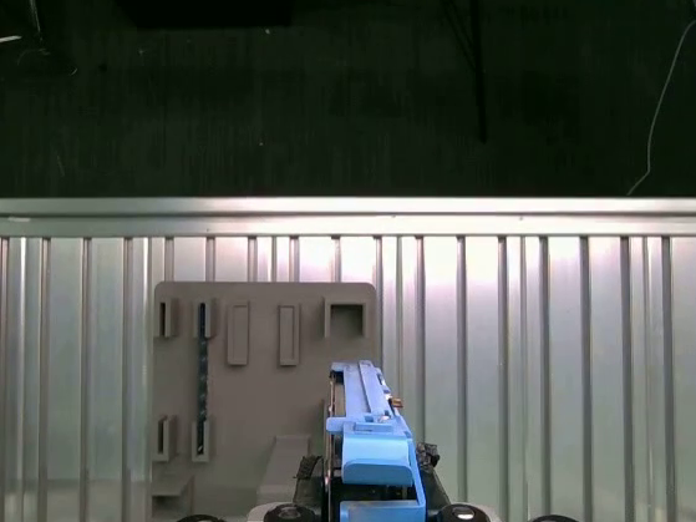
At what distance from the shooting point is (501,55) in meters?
1.328

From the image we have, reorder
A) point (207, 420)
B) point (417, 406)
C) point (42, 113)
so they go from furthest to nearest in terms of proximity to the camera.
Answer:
1. point (42, 113)
2. point (417, 406)
3. point (207, 420)

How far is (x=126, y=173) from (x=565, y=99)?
46.37 inches

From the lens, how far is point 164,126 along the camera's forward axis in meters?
1.287

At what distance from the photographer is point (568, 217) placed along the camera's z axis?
478 millimetres

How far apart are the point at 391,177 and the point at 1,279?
3.197 ft

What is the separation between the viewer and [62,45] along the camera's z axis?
129.1 centimetres

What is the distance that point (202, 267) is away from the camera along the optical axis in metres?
0.463

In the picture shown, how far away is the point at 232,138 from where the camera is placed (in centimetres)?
128.9

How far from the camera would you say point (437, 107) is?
1.309 m

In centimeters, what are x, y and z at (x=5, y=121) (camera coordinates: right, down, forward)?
(-90.7, -37.0, 127.7)

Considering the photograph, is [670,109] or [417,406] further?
[670,109]

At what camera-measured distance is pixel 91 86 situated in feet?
4.227

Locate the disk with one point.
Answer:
(367,445)

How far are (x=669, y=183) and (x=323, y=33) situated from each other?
1003 millimetres

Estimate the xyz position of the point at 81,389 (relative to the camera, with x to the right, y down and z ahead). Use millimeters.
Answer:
(-251, 121, 452)

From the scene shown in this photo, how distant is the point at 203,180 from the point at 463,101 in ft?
2.338

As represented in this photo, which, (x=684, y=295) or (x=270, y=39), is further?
(x=270, y=39)

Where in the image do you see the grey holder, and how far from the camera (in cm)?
[264,365], 45.1 cm
